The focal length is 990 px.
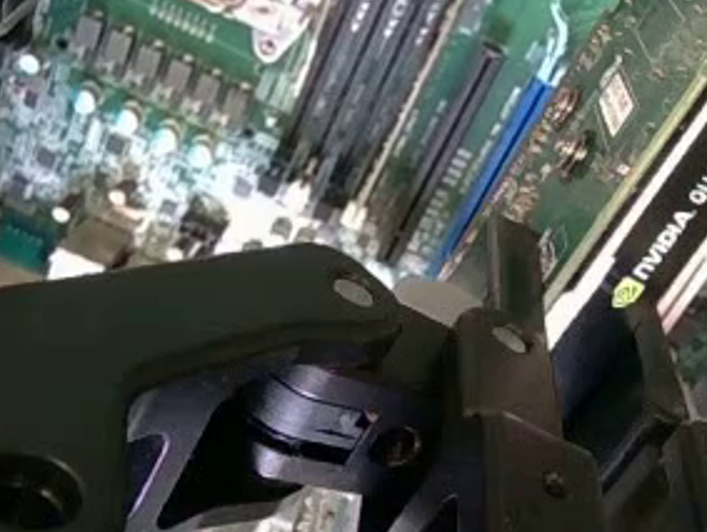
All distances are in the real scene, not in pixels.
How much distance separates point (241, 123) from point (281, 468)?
0.27 m

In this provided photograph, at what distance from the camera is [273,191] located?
14.46 inches

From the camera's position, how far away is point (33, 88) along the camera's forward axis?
1.203 feet

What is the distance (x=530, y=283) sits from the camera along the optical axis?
13.1cm

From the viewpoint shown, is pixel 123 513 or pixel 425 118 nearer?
pixel 123 513

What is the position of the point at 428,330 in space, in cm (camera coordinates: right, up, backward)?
(0.9, -0.8, -12.0)

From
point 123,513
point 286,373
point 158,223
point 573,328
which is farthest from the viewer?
point 158,223

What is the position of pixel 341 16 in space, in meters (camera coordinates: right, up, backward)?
(-0.003, 0.082, -0.336)

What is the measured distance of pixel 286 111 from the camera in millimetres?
357

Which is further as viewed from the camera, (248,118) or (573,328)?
(248,118)

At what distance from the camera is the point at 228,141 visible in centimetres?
36.5

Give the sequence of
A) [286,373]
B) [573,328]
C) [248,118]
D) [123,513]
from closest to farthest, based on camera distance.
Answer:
[123,513] → [286,373] → [573,328] → [248,118]

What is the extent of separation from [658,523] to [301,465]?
42 millimetres

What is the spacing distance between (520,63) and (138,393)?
0.27 meters

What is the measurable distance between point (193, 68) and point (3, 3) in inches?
2.49

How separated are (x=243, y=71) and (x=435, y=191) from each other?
0.08 metres

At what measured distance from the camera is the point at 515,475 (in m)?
0.09

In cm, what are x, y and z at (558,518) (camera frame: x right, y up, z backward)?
(1.8, -2.2, -8.5)

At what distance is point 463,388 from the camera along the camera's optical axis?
103mm

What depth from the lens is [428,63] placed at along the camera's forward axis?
34.0 centimetres

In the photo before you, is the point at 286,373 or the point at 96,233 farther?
the point at 96,233

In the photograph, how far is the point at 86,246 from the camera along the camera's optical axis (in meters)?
0.37
